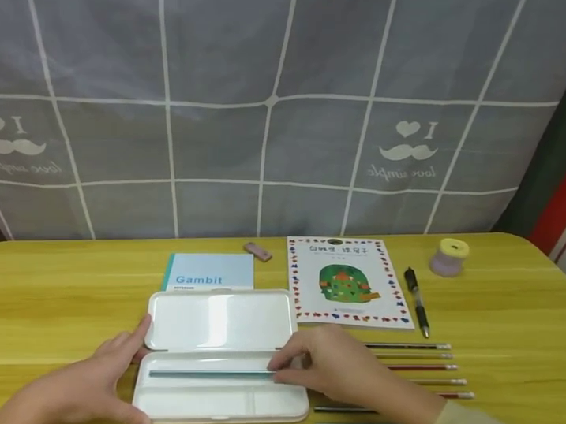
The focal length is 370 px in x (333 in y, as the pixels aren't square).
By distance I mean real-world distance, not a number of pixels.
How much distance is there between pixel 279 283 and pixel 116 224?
32.5 cm

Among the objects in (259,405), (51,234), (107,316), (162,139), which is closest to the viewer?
(259,405)

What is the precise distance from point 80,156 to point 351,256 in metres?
0.479

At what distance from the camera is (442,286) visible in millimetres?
595

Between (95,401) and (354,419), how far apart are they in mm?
281

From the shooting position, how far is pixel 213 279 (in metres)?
0.579

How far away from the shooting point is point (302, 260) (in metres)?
0.622

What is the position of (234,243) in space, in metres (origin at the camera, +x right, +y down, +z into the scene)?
(-0.088, 0.063, 0.662)

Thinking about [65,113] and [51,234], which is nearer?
[65,113]

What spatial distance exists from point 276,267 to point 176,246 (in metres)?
0.192

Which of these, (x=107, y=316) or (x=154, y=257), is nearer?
(x=107, y=316)

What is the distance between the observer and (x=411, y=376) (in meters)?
0.456

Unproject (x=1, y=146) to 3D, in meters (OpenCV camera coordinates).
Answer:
(-0.430, -0.112, 0.520)

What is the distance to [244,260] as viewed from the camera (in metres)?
0.623

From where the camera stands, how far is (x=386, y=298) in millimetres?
564

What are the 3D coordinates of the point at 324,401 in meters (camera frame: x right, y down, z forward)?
(0.048, 0.242, 0.420)

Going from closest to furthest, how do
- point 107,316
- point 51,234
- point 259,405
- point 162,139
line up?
point 259,405 → point 107,316 → point 162,139 → point 51,234

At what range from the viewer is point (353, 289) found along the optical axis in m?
0.575

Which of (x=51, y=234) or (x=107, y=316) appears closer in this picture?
(x=107, y=316)

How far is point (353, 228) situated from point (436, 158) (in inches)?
7.32

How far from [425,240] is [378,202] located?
0.119m

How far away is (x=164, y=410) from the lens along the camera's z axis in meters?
0.393

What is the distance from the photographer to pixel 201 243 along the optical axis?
0.663 metres
